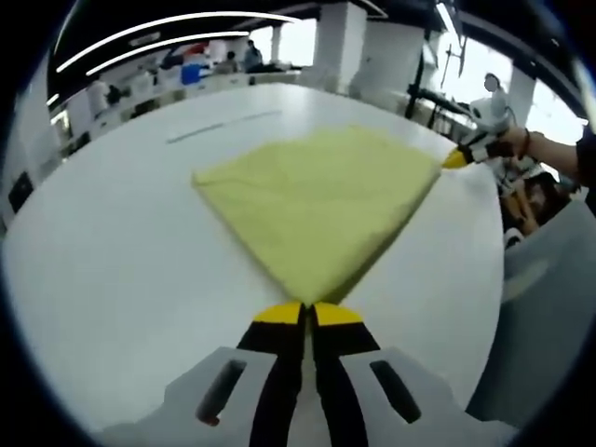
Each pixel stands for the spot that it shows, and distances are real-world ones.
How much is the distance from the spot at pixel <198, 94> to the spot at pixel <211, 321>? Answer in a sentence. The 3D distance between the spot at pixel <198, 94> and the spot at pixel <211, 321> comes to 237.6 centimeters.
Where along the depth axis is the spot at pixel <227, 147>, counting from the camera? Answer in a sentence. From the lens, the spot at pixel <227, 147> is about 29.9 centimeters away.
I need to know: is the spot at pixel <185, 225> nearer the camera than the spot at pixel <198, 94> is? yes
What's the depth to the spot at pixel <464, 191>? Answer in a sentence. The spot at pixel <464, 191> appears at a camera distance of 26.8 centimeters.
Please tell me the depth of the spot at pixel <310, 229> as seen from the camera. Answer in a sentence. Judging by eye, the spot at pixel <310, 229> is 17.6 centimeters from the camera.
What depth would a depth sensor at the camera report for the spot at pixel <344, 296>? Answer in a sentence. Relative to the camera, the spot at pixel <344, 296> sits at a depth of 13.4 centimeters.
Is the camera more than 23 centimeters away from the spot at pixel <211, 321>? no
